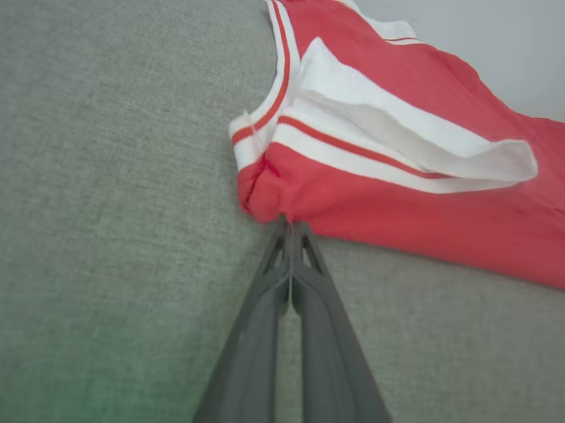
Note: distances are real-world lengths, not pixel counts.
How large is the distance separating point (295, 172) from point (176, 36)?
10.1 centimetres

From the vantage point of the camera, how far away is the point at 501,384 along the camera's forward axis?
127mm

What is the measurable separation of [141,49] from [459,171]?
7.52 inches

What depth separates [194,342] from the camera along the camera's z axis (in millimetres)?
91

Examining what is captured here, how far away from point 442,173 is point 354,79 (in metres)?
0.08

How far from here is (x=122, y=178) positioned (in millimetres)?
106

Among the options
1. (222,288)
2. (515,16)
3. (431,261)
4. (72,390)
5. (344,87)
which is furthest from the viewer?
(515,16)

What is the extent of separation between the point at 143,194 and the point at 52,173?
3.0cm

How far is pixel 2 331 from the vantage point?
0.07m

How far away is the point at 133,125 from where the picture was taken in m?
0.12

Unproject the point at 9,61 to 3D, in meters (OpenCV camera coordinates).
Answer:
(-0.106, -0.059, 0.111)

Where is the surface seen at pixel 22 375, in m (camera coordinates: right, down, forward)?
(-0.070, 0.044, 0.073)

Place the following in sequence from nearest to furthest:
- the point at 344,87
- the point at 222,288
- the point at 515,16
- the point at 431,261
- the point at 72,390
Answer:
the point at 72,390 < the point at 222,288 < the point at 431,261 < the point at 344,87 < the point at 515,16

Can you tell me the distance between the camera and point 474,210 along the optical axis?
177 mm

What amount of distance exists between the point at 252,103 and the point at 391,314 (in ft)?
0.40

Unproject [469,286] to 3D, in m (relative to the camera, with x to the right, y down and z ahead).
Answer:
(0.105, 0.043, 0.156)

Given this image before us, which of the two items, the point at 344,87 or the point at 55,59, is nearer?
the point at 55,59

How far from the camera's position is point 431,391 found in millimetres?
114

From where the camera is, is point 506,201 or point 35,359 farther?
point 506,201

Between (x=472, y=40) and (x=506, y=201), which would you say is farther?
(x=472, y=40)

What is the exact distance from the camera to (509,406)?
4.85 inches

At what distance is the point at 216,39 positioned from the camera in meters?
0.17

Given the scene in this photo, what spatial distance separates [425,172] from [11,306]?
0.20 m
